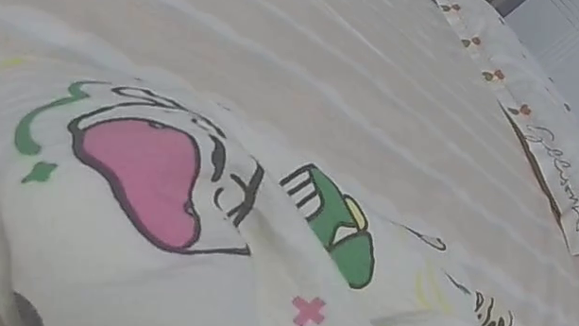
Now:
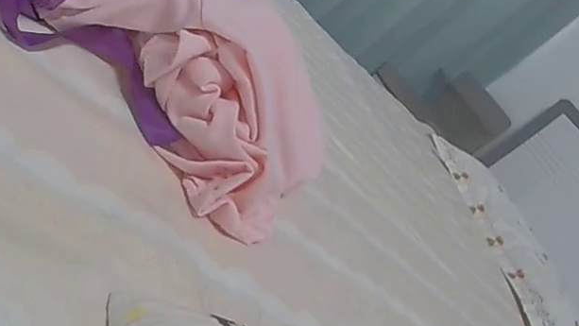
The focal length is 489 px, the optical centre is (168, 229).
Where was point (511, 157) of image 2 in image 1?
[527, 5]
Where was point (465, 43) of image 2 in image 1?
out of view
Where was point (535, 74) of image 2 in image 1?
out of view
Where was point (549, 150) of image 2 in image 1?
out of view
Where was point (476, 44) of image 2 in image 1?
out of view
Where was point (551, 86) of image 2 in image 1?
out of view
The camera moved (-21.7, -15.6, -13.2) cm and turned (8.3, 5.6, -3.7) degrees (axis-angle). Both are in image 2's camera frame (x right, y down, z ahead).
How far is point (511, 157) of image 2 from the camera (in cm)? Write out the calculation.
Match in image 1: (527, 5)
Lens distortion: too large to triangulate
Estimated depth ≈ 144.0 cm
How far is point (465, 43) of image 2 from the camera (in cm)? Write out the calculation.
Match in image 1: out of view, so can't triangulate
Estimated depth ≈ 156.0 cm
